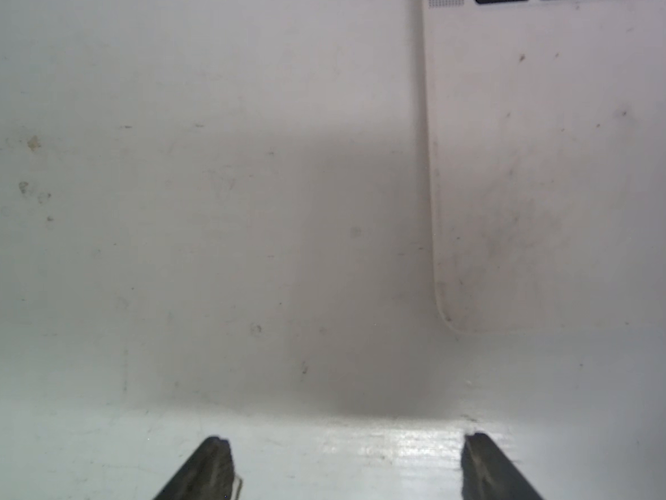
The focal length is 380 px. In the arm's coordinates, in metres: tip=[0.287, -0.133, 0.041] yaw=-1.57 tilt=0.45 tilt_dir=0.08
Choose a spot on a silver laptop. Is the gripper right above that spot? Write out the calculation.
Silver laptop: pixel (662, 48)
Where the gripper would land: (353, 394)
Gap right in the image ≈ 0.092 m
Gap up in the image ≈ 0.102 m
Image right, in the arm's axes = (cos(yaw), sin(yaw)) = (cos(-1.57), sin(-1.57)) = (0.001, -1.000)
Image up, in the arm's axes = (-sin(yaw), cos(yaw)) = (1.000, 0.001)
Move = gap right × image right + gap up × image up = 0.092 × (0.001, -1.000) + 0.102 × (1.000, 0.001) = (0.102, -0.092) m
Goal = tip + move = (0.287, -0.133) + (0.102, -0.092) = (0.389, -0.225) m
Distance to move = √(0.102² + (-0.092)²) = 0.137 m
Lined up (within 0.02 m)? 0.137 ≥ 0.02, so no
